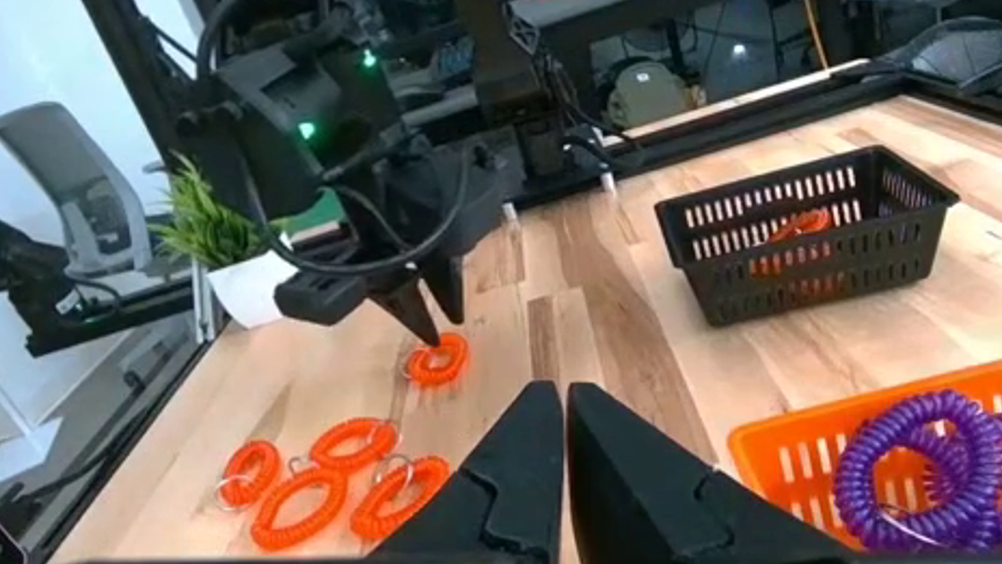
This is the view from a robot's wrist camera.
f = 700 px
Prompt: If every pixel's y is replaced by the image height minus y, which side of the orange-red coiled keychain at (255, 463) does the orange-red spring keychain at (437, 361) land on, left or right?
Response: right

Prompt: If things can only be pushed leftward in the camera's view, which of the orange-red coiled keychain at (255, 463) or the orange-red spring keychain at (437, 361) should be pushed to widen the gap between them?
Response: the orange-red coiled keychain

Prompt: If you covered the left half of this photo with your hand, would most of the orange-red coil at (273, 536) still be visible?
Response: no

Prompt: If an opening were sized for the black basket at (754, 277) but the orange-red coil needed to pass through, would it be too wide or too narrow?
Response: too wide

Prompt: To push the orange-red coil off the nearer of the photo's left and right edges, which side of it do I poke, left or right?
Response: right

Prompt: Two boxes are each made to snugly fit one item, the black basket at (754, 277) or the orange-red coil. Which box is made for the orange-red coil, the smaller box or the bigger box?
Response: the smaller box

